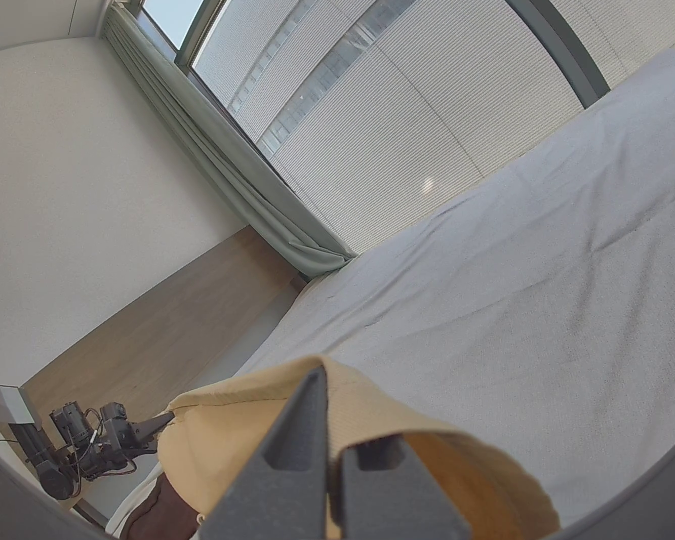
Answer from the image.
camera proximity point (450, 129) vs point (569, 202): point (569, 202)
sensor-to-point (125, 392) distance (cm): 72.7
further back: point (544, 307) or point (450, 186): point (450, 186)
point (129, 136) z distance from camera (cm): 110.9
